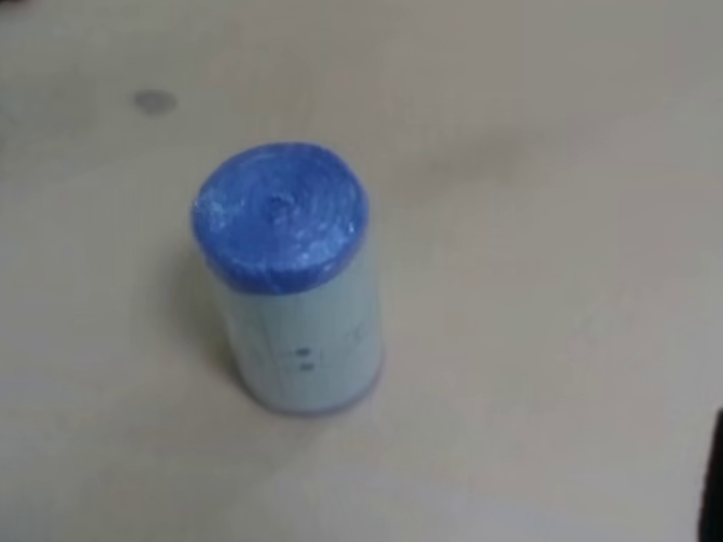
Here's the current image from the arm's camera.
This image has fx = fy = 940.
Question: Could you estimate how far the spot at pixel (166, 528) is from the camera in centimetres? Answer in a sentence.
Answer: The spot at pixel (166, 528) sits about 39 centimetres away.

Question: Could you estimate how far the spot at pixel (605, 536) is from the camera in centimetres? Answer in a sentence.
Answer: The spot at pixel (605, 536) sits about 38 centimetres away.

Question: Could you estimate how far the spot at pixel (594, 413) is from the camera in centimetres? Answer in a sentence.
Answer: The spot at pixel (594, 413) sits about 41 centimetres away.

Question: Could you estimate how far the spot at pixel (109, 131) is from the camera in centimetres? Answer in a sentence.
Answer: The spot at pixel (109, 131) sits about 52 centimetres away.

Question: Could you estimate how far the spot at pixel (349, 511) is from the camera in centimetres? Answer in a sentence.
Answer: The spot at pixel (349, 511) sits about 39 centimetres away.

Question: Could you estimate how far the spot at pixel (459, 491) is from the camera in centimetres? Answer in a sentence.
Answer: The spot at pixel (459, 491) sits about 39 centimetres away.

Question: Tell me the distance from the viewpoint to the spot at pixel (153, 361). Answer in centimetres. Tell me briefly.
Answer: About 43 centimetres from the camera.

